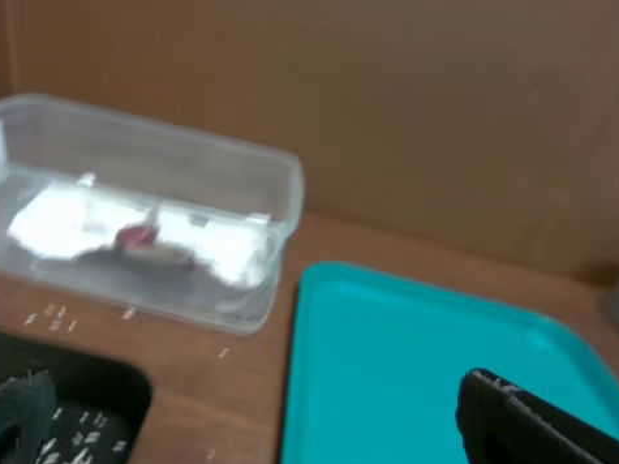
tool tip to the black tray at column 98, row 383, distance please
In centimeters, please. 20.2cm
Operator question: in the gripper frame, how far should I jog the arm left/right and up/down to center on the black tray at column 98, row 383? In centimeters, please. 9.9cm to the left, 12.6cm down
